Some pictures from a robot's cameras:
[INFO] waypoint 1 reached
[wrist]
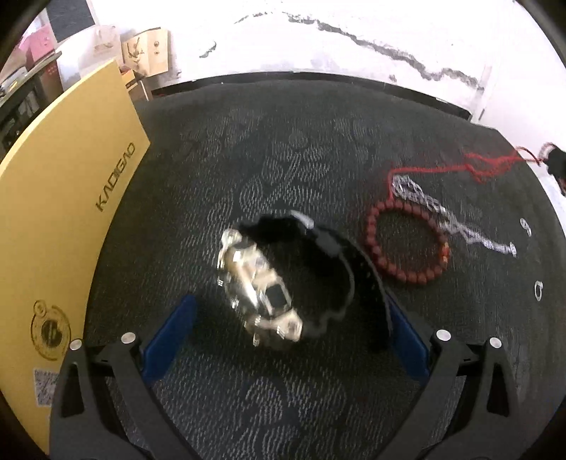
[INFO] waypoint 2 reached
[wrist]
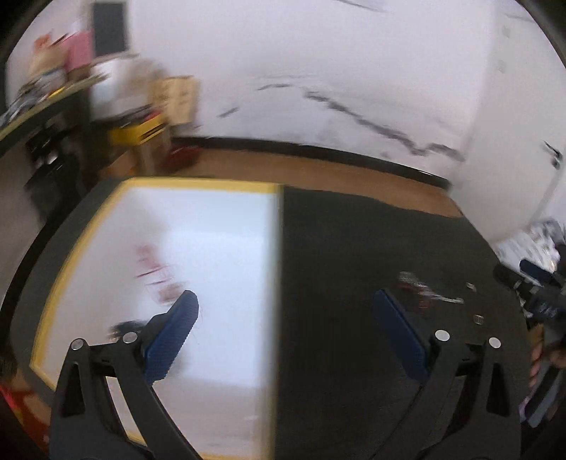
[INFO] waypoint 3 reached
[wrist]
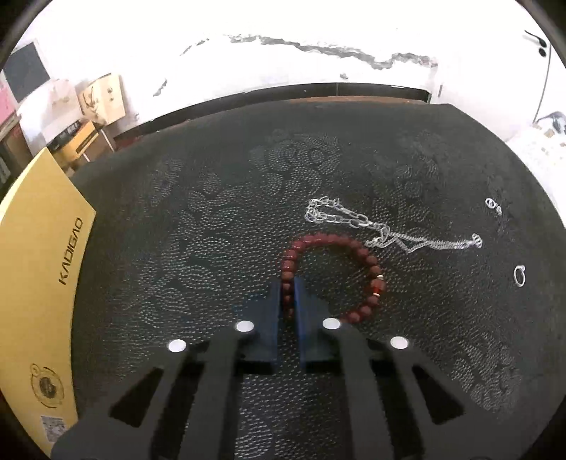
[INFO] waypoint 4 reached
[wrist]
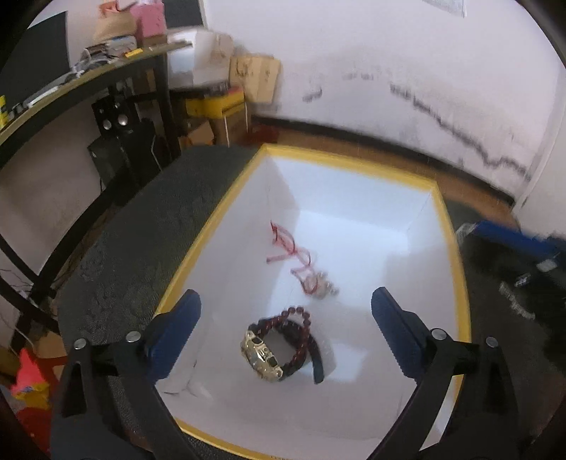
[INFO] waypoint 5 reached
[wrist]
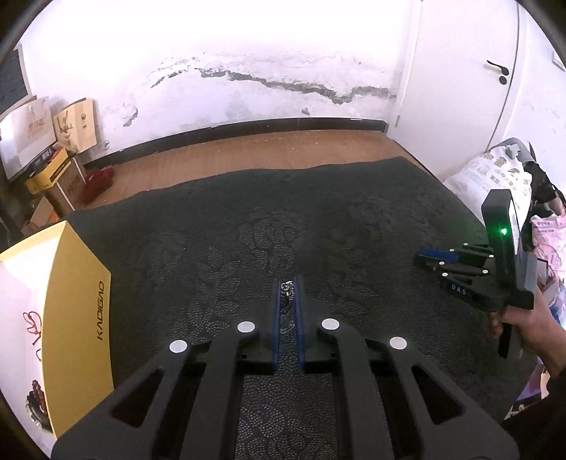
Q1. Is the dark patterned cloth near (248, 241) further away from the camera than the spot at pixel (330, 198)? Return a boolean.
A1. false

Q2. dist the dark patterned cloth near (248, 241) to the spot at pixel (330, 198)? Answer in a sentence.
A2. The real-world distance between the dark patterned cloth near (248, 241) and the spot at pixel (330, 198) is approximately 152 mm.

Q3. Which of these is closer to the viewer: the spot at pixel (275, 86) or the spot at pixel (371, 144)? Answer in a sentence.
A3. When the spot at pixel (275, 86) and the spot at pixel (371, 144) are compared by distance to the camera, the closer is the spot at pixel (275, 86).

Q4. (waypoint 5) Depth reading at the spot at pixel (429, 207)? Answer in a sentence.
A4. The spot at pixel (429, 207) is at a depth of 346 mm.

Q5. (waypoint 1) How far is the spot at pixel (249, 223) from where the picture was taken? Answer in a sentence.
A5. The estimated depth of the spot at pixel (249, 223) from the camera is 103 mm.

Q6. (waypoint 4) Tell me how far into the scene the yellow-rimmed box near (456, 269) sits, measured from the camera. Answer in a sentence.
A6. The estimated depth of the yellow-rimmed box near (456, 269) from the camera is 160 mm.

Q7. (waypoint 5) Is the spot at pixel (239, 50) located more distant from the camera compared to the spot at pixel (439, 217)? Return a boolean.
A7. true

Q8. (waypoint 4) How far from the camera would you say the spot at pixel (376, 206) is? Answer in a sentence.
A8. The camera sees the spot at pixel (376, 206) at a depth of 296 mm.

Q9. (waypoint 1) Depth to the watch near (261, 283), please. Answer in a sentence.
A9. The distance between the camera and the watch near (261, 283) comes out to 73 mm.

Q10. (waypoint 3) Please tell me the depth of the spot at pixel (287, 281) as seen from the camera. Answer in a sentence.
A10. The spot at pixel (287, 281) lies at roughly 127 mm from the camera.

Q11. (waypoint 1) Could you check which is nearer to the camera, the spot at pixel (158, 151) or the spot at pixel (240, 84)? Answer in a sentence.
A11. In the comparison between the spot at pixel (158, 151) and the spot at pixel (240, 84), the closer to the camera is the spot at pixel (158, 151).

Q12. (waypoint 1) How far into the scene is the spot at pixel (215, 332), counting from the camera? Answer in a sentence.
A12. The z-distance from the camera to the spot at pixel (215, 332) is 103 mm.

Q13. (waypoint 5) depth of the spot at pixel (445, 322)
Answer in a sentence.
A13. The camera is separated from the spot at pixel (445, 322) by 203 mm.

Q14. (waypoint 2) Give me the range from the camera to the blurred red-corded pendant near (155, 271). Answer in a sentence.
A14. The picture puts the blurred red-corded pendant near (155, 271) at a depth of 288 mm.

